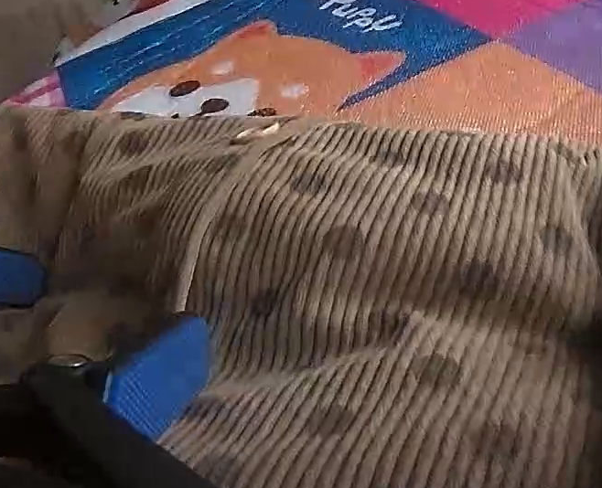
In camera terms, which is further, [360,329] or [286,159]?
[286,159]

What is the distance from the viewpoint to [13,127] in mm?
244

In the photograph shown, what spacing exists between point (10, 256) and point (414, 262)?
0.490ft

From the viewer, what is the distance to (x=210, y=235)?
149mm

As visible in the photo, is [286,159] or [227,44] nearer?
[286,159]

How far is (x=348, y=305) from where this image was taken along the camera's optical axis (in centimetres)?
13.1

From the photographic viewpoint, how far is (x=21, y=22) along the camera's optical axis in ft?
3.209

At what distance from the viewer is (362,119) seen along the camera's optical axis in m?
0.278

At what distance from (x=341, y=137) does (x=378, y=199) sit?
24mm

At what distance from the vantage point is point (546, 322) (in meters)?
0.120

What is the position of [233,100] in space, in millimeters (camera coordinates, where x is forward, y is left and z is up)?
(315, 32, 66)

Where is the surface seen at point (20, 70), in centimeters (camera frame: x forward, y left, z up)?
(104.4, 47.4, 27.0)

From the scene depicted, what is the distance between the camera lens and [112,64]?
385 mm

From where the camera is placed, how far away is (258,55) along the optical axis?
350 millimetres

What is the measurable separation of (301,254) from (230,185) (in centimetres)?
2.6

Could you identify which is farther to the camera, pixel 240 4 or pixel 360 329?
pixel 240 4

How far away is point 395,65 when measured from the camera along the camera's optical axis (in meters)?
0.305

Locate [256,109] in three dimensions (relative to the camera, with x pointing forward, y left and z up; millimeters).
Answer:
(303, 21, 60)

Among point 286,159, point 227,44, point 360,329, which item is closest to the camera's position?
point 360,329

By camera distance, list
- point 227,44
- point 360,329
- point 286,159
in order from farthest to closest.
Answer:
point 227,44 → point 286,159 → point 360,329

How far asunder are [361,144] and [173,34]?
27.6 cm

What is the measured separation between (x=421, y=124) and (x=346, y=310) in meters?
0.153

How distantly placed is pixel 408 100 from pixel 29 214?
0.522ft
